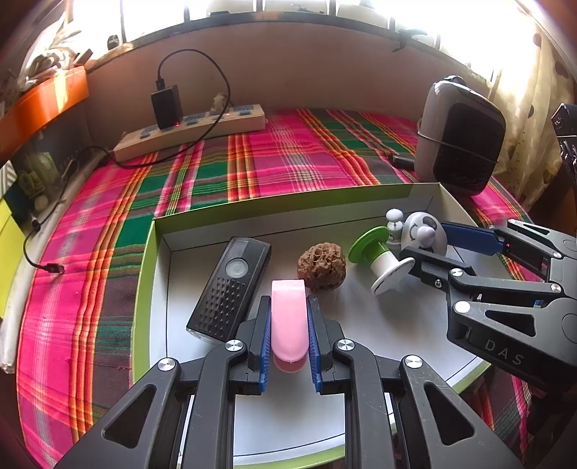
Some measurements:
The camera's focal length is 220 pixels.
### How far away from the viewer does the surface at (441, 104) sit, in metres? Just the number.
0.148

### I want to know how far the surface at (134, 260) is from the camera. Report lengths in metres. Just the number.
0.148

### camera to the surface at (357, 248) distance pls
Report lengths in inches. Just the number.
5.1

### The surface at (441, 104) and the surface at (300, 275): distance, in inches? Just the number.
8.5

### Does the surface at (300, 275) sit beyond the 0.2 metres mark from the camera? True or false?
false

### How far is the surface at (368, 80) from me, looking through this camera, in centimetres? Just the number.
35.1

